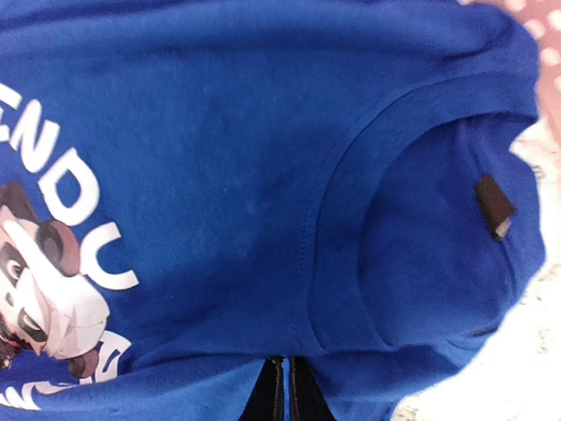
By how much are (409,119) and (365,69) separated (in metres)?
0.028

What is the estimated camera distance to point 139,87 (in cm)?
10.7

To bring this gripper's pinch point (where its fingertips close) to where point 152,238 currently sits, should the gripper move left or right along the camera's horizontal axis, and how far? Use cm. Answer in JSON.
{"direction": "left", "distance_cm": 5.4}

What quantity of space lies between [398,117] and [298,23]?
0.056m

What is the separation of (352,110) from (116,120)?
0.322 feet

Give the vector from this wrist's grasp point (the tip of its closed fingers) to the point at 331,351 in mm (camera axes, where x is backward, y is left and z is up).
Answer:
(-13, -18, -2)

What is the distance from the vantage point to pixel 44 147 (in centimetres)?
10.8

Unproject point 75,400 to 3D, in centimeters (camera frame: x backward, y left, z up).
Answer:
(-11.5, 11.4, -10.6)

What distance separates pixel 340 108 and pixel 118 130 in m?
0.092

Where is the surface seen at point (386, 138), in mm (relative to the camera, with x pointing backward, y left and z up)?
(-114, -42, 29)

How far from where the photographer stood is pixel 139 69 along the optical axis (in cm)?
10.6

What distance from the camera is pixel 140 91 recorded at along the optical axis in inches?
4.24

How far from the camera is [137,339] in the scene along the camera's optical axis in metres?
0.119

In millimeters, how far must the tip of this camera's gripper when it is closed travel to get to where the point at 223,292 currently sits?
40

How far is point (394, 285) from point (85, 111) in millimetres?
150

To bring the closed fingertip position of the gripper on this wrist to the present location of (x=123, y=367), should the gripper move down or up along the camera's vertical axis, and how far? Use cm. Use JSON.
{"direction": "down", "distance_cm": 2.5}

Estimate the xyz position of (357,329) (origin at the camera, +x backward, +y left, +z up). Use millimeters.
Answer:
(-109, -30, -47)

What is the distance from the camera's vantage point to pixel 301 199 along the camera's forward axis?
0.118 meters

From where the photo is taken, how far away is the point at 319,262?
118 mm

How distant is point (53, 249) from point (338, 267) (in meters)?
0.131

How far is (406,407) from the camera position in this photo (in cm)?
13.6

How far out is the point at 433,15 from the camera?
4.12 inches
